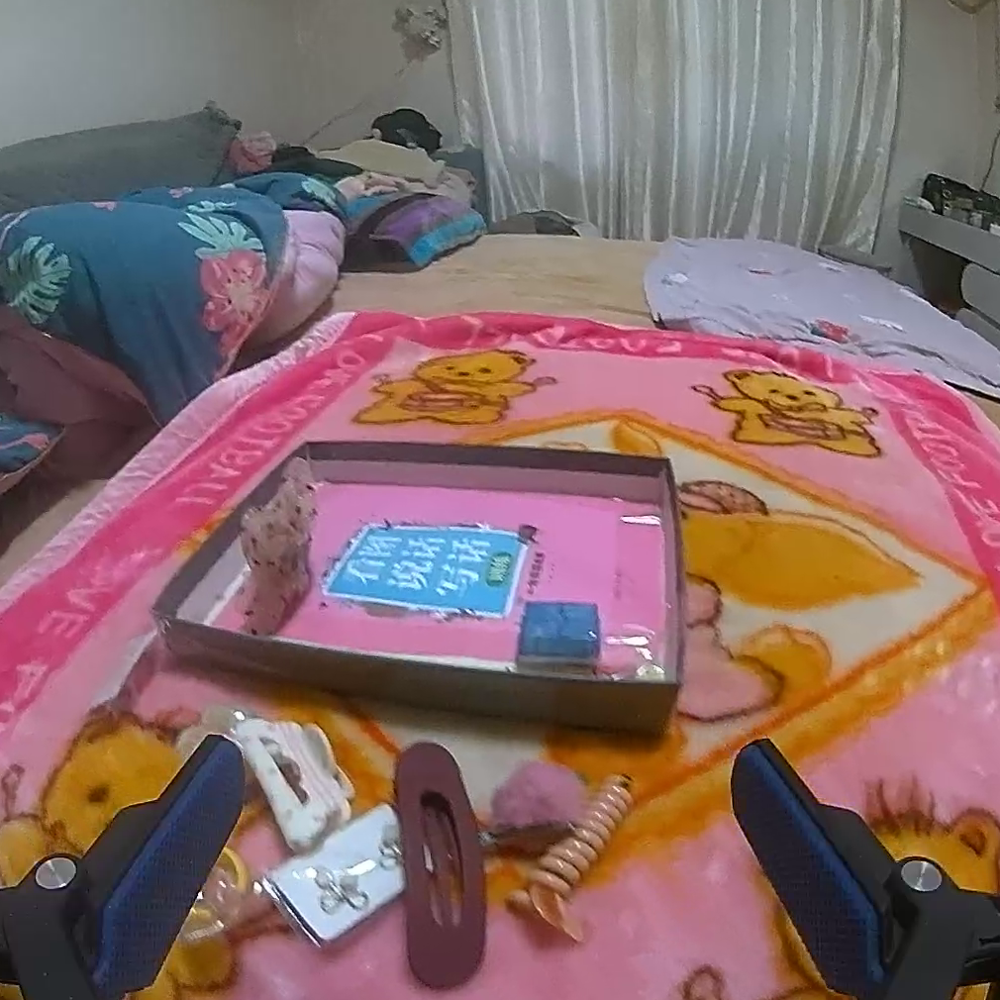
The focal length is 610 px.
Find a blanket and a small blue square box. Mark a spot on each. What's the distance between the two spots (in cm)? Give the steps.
Blanket: at (902, 612), depth ~ 34.3 cm
Small blue square box: at (555, 630), depth ~ 31.9 cm
Offset in the image plane ~ 24.6 cm
Depth offset = 34.3 - 31.9 = 2.4 cm
Distance = sqrt(offset in the image plane**2 + depth offset**2) = sqrt(24.6**2 + 2.4**2) = 24.7 cm
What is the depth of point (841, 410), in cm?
58.8
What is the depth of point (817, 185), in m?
2.03
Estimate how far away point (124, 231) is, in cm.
50.7
